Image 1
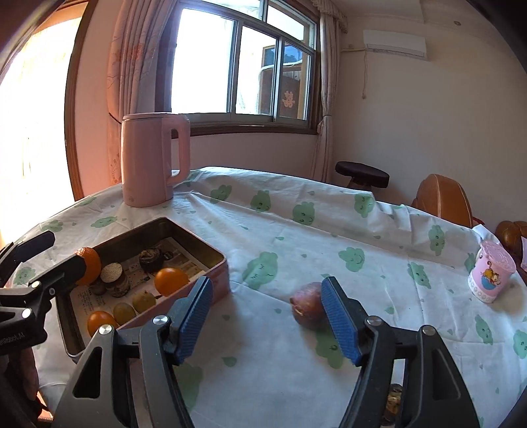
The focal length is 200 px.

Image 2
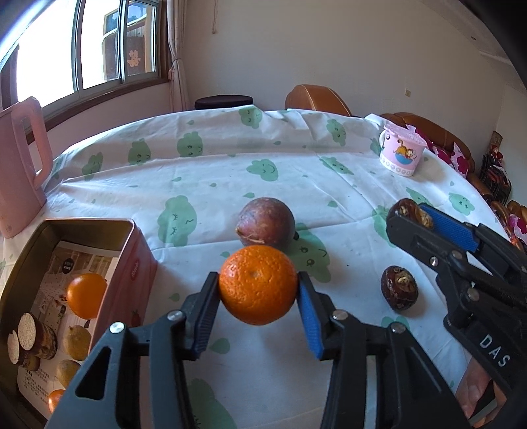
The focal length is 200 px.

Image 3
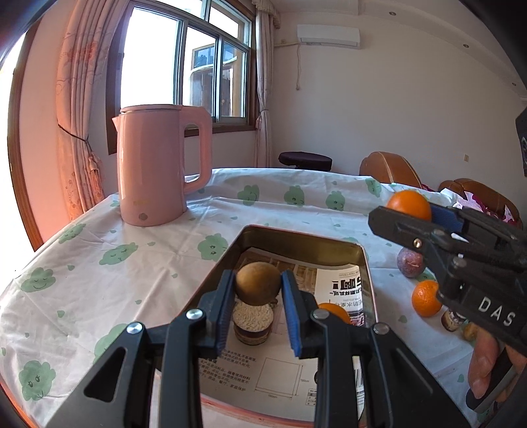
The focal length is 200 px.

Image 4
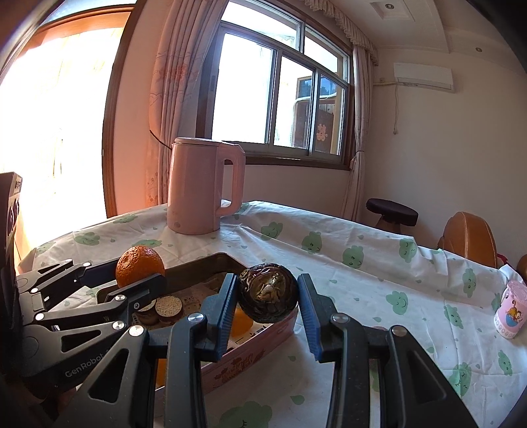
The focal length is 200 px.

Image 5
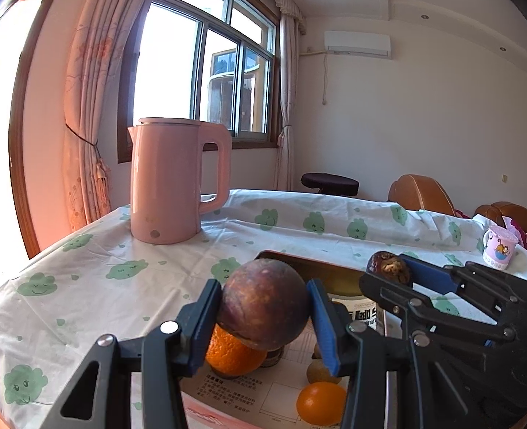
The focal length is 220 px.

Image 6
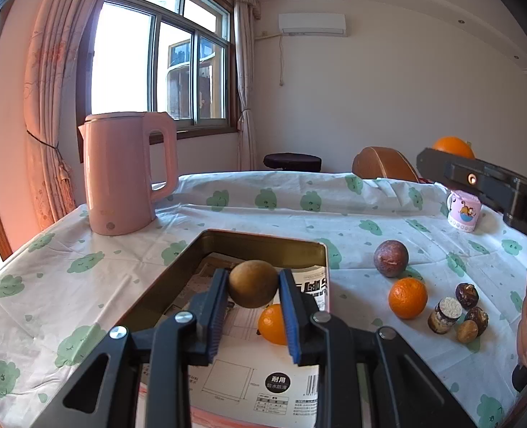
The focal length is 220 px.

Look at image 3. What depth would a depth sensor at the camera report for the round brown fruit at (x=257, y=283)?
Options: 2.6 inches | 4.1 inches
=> 4.1 inches
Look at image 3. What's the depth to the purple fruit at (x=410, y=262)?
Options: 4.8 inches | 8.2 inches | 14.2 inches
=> 8.2 inches
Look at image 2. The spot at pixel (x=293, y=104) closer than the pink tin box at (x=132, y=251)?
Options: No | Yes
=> No
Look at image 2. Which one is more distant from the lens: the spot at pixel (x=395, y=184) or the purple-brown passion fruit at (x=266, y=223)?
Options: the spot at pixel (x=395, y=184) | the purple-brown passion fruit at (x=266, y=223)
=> the spot at pixel (x=395, y=184)
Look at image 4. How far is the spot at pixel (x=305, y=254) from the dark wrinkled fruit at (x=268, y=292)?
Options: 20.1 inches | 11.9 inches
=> 11.9 inches
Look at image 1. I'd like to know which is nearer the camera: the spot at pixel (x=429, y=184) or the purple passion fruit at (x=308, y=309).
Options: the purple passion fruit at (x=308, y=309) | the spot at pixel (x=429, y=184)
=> the purple passion fruit at (x=308, y=309)
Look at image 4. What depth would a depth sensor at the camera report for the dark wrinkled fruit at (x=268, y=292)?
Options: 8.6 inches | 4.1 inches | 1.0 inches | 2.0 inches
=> 4.1 inches
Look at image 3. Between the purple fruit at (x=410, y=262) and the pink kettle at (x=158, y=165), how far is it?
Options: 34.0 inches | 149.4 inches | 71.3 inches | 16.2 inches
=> 16.2 inches
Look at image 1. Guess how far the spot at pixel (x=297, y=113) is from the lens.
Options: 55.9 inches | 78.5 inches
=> 78.5 inches
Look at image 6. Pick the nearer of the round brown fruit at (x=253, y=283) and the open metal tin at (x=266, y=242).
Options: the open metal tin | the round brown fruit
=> the round brown fruit
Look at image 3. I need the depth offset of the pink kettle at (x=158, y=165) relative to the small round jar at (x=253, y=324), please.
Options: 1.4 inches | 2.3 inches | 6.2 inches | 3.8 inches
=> 6.2 inches
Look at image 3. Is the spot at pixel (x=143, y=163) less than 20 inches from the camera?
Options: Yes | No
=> Yes
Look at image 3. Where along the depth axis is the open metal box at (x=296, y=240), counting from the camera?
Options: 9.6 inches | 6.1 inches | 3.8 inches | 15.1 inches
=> 9.6 inches
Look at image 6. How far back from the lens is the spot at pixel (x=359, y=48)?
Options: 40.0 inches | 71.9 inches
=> 71.9 inches
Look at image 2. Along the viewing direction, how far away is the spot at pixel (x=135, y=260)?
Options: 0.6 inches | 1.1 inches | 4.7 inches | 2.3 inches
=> 4.7 inches
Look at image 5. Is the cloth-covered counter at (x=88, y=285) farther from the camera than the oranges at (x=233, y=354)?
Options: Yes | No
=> Yes
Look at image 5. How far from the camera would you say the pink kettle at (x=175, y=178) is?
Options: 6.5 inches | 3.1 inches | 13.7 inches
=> 13.7 inches
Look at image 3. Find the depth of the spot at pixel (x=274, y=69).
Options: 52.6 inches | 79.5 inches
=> 79.5 inches
